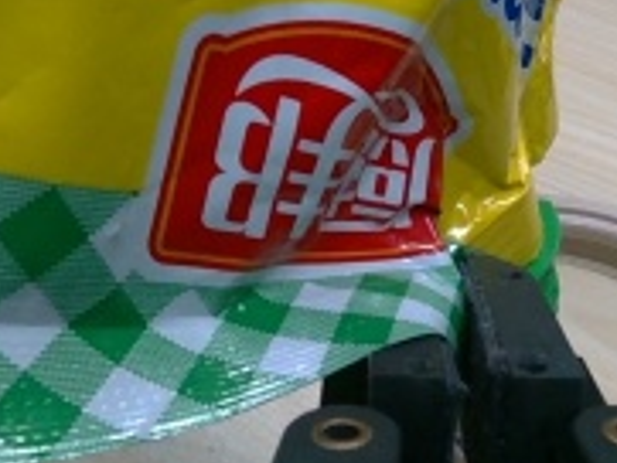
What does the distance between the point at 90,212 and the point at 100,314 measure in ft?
0.03

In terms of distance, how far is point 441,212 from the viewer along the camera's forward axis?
0.10 meters

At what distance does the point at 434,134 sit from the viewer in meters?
0.09

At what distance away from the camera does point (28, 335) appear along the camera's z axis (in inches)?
2.90

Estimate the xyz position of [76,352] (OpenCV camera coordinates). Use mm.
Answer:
(-23, 12, 75)

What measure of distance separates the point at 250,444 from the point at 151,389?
152mm

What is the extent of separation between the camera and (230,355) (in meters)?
0.08

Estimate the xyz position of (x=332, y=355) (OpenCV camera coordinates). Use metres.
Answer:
(0.003, 0.014, 0.080)

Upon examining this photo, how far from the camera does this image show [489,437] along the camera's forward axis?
7.7cm

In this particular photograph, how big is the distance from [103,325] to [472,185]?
5.3 centimetres

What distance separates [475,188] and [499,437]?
39mm

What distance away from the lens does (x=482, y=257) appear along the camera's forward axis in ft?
0.34

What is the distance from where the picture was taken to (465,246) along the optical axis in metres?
0.10

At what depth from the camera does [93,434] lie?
2.78 inches

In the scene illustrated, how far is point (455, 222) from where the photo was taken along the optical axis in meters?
0.10

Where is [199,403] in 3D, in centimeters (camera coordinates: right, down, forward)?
(-1.1, 1.7, 7.5)

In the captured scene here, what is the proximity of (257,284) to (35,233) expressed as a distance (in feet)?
0.08
